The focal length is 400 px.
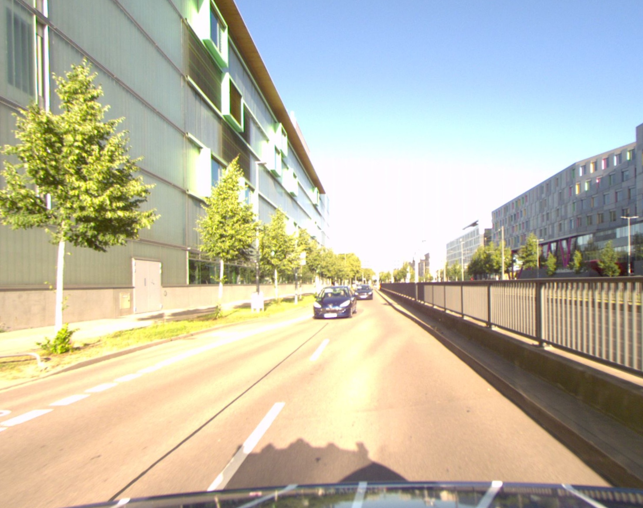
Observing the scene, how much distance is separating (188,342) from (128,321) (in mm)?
5987

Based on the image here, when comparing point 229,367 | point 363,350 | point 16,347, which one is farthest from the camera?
point 16,347

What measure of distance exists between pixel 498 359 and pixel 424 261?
14109 millimetres

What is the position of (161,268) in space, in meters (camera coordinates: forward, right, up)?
(22.96, -8.58, -0.88)

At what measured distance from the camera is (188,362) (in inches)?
369

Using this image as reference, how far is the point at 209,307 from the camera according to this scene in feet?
87.5

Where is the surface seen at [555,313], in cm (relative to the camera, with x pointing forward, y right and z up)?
(490, 312, -79)

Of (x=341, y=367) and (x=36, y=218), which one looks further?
(x=36, y=218)

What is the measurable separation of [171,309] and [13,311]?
10.0 metres

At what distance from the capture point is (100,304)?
17889 mm

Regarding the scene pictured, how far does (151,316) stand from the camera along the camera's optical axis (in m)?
19.9

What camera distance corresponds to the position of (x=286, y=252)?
28.0 m

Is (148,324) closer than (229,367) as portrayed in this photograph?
No

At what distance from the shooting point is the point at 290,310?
24458 mm

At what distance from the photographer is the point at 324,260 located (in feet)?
157

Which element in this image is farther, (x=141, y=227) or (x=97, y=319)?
(x=97, y=319)

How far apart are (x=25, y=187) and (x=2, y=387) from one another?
4787mm

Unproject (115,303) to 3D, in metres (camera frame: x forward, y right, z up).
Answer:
(18.86, -9.06, -2.31)

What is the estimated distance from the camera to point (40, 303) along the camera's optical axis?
14860mm

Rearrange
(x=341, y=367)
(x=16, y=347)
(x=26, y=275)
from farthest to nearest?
(x=26, y=275), (x=16, y=347), (x=341, y=367)

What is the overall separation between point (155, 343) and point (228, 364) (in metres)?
4.21

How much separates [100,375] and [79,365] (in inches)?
44.4

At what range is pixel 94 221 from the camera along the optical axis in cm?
997
